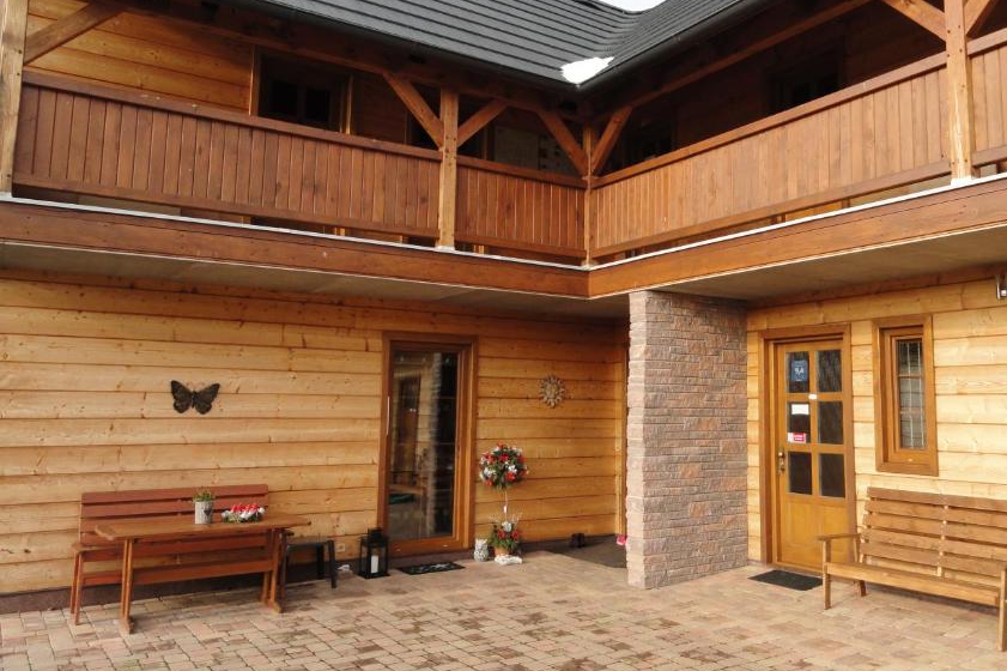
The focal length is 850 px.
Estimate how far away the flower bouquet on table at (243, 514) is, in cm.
685.5
